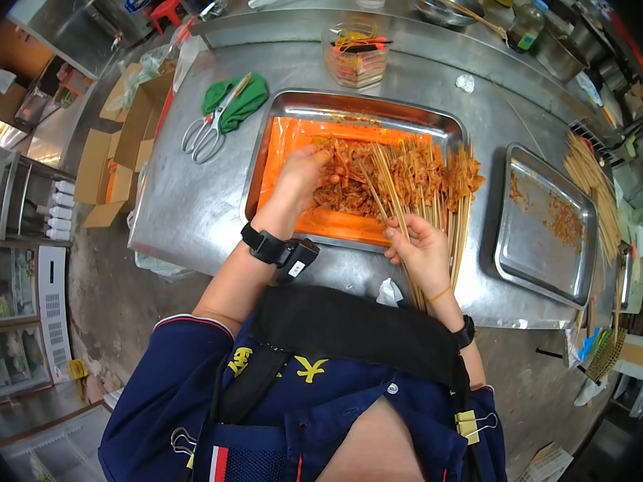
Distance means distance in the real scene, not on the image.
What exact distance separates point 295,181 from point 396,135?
256 millimetres

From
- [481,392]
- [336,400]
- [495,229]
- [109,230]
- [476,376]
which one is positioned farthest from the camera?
[109,230]

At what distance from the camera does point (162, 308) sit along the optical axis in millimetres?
1133

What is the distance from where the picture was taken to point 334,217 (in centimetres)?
40.8

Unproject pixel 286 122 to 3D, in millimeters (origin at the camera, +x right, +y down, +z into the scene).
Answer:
(-66, -226, 432)

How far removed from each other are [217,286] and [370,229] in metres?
0.25

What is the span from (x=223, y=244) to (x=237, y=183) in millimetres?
123

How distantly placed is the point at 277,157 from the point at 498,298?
1.684ft

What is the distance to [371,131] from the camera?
0.44 metres

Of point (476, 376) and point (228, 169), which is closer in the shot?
point (476, 376)

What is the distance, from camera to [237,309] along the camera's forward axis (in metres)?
0.30

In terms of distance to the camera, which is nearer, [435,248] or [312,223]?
[435,248]

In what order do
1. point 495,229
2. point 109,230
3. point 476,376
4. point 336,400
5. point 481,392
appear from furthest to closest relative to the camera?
1. point 109,230
2. point 495,229
3. point 476,376
4. point 481,392
5. point 336,400

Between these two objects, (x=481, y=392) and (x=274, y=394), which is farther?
(x=481, y=392)

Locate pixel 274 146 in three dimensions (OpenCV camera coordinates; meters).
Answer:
(-0.088, -0.179, 0.439)

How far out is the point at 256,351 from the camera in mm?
189

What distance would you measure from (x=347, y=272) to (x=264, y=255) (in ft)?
0.54

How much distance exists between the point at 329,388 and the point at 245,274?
0.19 m

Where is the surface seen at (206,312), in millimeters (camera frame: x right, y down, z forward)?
(-147, 92, 284)

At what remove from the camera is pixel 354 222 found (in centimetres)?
40.5

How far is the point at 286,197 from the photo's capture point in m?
0.30

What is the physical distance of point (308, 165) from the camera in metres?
0.31

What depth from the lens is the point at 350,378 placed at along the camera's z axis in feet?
0.57
